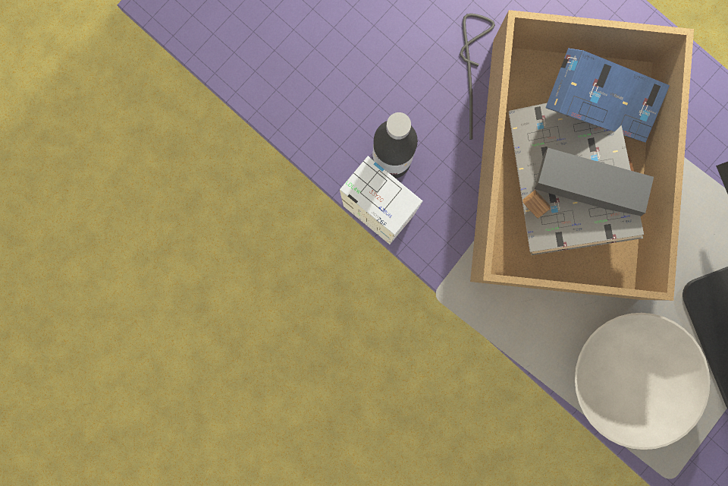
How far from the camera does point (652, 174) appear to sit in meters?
1.06

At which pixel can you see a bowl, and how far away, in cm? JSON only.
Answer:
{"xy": [642, 380], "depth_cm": 106.7}

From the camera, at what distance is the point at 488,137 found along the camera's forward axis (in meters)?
1.05

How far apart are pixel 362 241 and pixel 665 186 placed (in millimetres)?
995

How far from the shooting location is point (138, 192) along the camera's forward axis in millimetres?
1908

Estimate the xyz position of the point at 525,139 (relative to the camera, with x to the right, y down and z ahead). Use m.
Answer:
(0.242, -0.155, 1.059)

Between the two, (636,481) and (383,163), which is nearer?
(383,163)

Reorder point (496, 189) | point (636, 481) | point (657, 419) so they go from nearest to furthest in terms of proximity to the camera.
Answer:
point (496, 189) < point (657, 419) < point (636, 481)

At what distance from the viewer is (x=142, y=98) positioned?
1.93 metres

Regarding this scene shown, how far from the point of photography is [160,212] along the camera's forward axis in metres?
1.90

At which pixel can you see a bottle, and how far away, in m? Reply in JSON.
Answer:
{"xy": [395, 144], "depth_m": 0.912}

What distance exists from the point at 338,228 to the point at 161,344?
0.56 metres

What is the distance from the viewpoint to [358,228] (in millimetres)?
1900

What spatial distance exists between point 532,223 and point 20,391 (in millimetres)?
1494

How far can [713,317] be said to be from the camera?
1068 mm

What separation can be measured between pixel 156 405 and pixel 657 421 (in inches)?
50.87

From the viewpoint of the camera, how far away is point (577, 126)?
3.412 ft

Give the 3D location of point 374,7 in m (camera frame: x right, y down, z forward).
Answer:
(0.017, -0.371, 1.114)

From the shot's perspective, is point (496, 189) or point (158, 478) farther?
point (158, 478)
